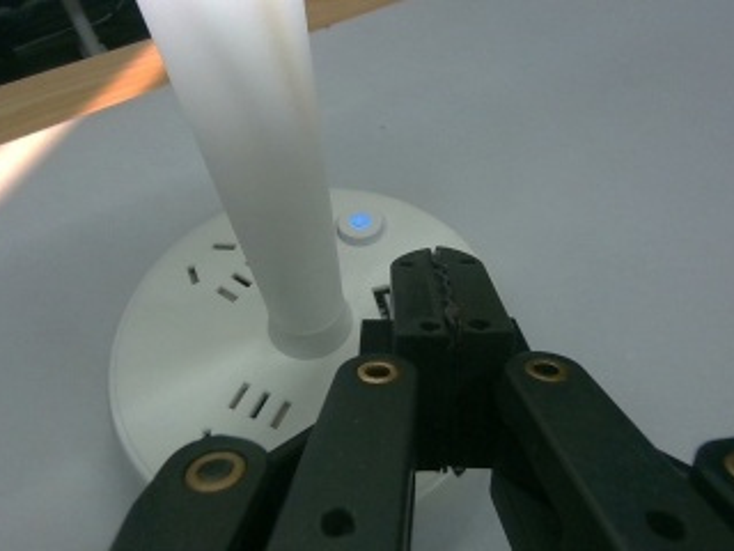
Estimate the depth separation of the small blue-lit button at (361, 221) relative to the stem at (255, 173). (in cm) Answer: 8.0 centimeters
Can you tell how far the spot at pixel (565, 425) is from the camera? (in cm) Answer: 5.9 centimeters
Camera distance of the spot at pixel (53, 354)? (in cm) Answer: 18.1 centimeters
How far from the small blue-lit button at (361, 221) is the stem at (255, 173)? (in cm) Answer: 8.2 centimeters
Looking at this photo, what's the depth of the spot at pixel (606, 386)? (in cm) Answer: 16.2 centimeters
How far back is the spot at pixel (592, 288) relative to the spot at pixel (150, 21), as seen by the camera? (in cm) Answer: 11.7 centimeters
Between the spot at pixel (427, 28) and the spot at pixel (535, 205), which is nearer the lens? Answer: the spot at pixel (535, 205)
